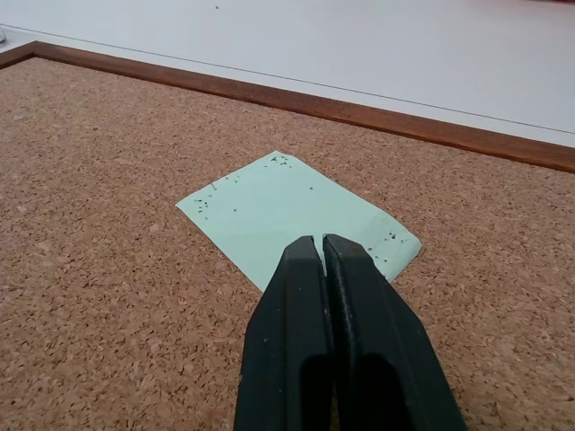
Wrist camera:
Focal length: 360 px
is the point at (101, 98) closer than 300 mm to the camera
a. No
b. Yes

b.

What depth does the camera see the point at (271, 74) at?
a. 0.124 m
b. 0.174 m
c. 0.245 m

c.

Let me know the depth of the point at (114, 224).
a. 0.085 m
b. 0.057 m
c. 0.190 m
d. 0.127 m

d.

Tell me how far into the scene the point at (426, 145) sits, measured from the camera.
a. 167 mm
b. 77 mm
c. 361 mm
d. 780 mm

a.

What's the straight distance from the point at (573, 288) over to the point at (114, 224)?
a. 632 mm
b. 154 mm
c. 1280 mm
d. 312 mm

b.

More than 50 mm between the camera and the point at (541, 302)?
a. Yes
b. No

a.

